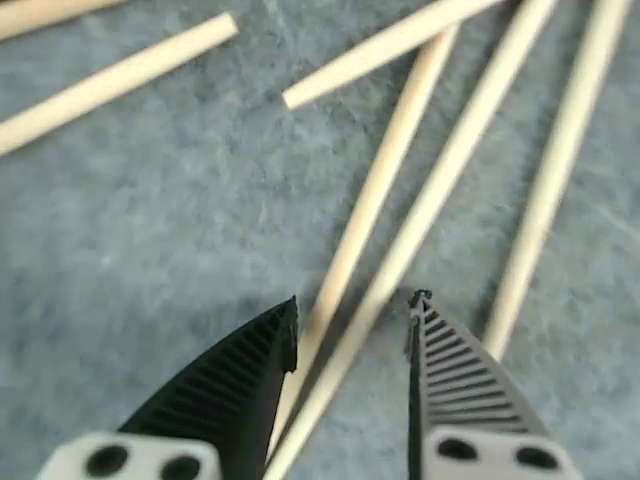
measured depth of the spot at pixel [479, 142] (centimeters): 11.1
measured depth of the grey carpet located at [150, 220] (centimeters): 12.1
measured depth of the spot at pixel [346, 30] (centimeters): 10.0
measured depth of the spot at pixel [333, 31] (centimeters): 10.0
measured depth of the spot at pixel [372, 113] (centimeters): 10.8
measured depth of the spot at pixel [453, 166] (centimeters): 11.2
